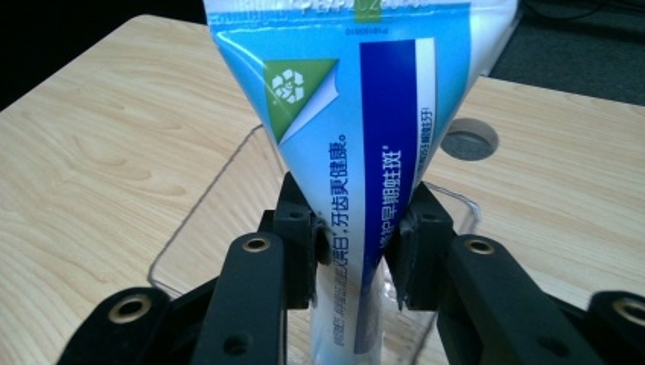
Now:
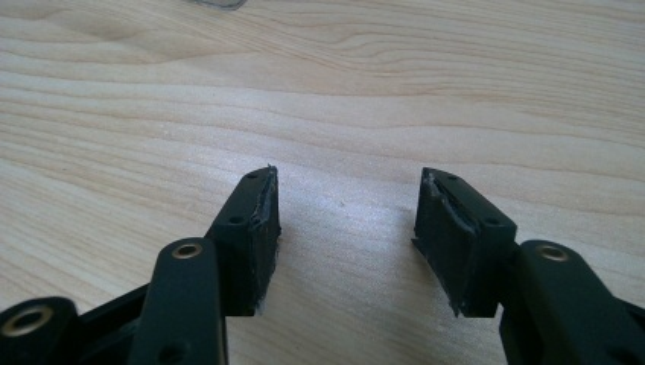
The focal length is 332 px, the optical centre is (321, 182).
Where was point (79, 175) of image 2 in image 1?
out of view
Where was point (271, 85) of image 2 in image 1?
out of view
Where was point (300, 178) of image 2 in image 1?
out of view
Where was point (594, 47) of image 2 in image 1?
out of view
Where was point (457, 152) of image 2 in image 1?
out of view
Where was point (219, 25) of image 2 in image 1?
out of view
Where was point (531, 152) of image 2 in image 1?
out of view
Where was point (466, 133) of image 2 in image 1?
out of view
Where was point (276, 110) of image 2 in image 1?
out of view
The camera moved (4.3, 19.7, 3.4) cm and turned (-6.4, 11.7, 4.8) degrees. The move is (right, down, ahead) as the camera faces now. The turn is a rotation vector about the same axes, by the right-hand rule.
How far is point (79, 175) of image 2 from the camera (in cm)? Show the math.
In image 1: out of view, so can't triangulate
Depth ≈ 12.3 cm
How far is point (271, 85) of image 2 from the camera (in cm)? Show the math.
In image 1: out of view, so can't triangulate
Depth ≈ 14.2 cm
